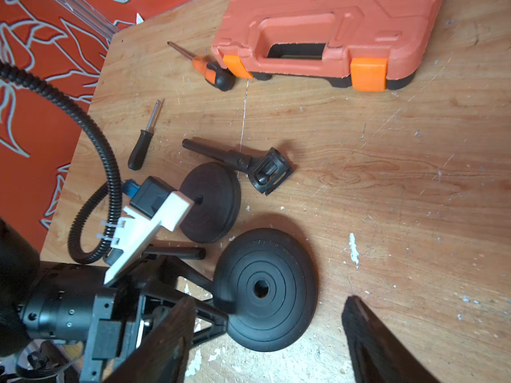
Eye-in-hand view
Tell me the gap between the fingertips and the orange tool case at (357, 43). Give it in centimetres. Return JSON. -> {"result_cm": 22.7}
